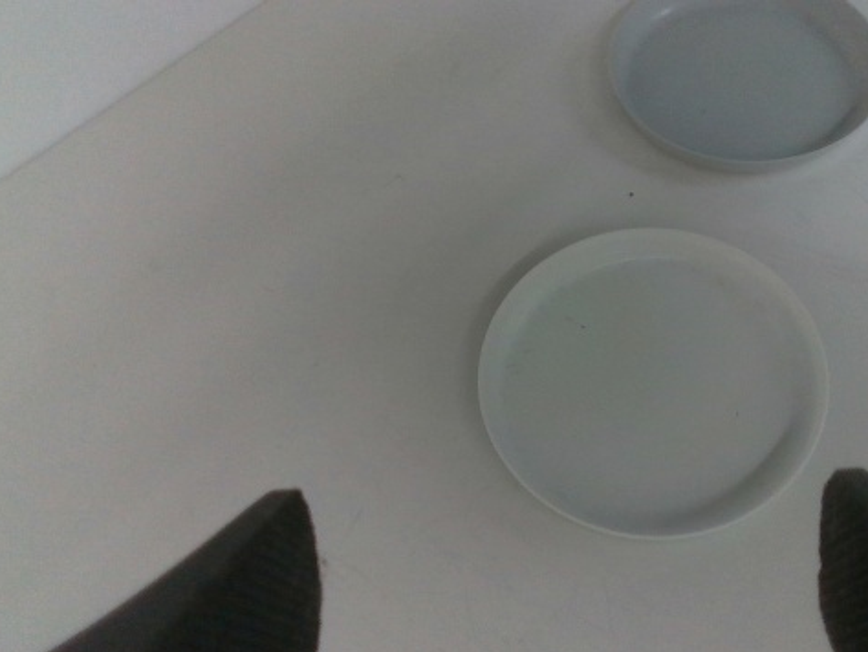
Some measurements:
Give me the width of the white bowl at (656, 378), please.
0.193 m
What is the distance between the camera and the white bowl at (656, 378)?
0.474 m
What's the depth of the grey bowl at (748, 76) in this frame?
0.607 m
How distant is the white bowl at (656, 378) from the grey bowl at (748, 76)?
0.264 m
